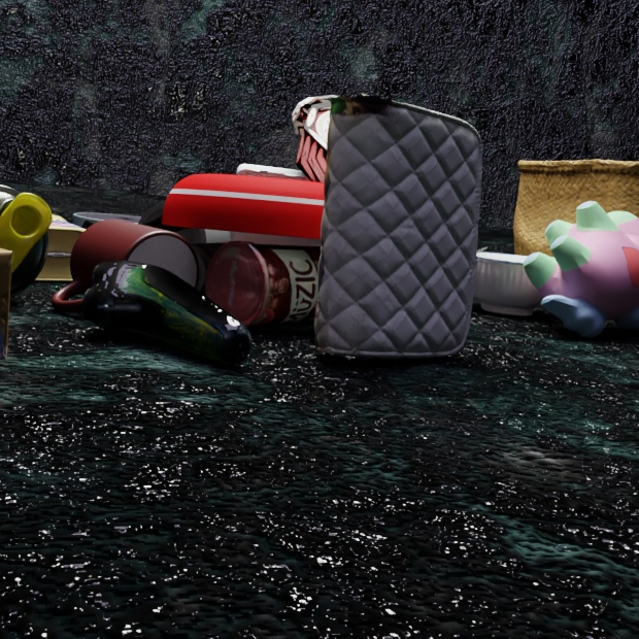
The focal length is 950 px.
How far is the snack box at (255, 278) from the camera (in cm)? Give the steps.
Edge pixels: (205, 283), (318, 283)
True span ≈ 9.6 cm
Apparent span = 318 - 205 = 113 px
Depth = focal length * true span / apparent span = 950 * 9.6 / 113 = 80.7 cm
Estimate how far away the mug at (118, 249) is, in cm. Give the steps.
Edge pixels: (52, 298), (203, 270)
True span ≈ 12.6 cm
Apparent span = sqrt((203 - 52)^2 + (298 - 270)^2) = 154 px
Depth = focal length * true span / apparent span = 950 * 12.6 / 154 = 77.7 cm
